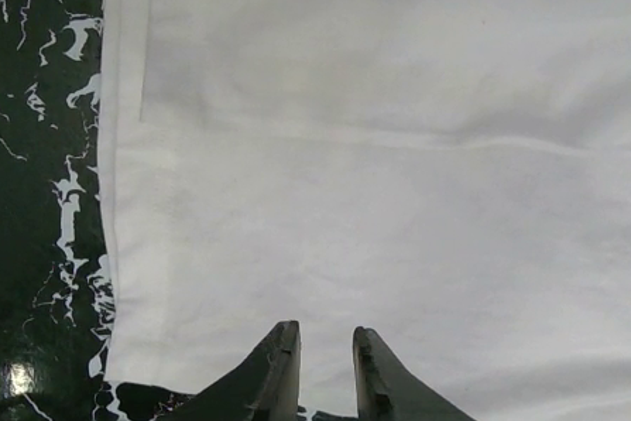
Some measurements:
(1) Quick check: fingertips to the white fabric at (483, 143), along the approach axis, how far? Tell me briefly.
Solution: About 89 mm.
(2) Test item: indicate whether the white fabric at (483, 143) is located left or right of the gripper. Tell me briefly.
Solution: Easy: right.
